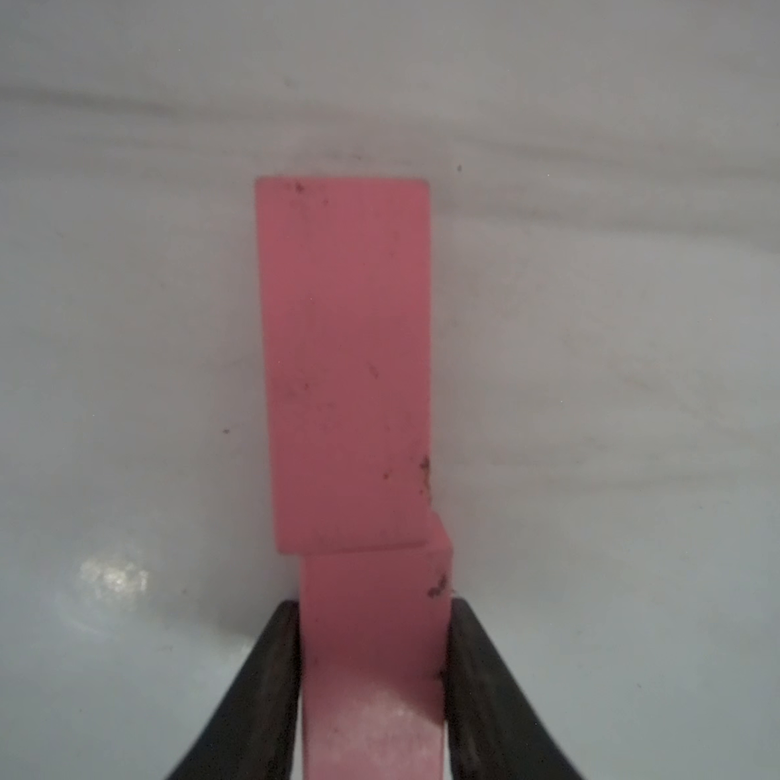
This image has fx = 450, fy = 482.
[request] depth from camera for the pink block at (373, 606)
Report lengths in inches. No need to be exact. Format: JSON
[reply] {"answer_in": 3}
